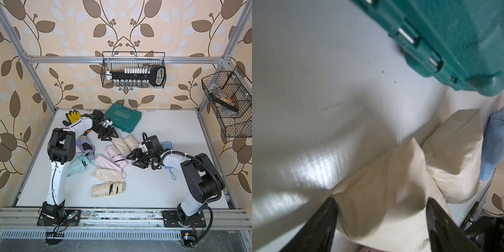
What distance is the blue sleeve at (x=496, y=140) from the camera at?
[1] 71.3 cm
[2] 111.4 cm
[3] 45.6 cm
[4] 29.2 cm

4

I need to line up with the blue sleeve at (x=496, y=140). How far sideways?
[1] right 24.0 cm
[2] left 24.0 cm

1

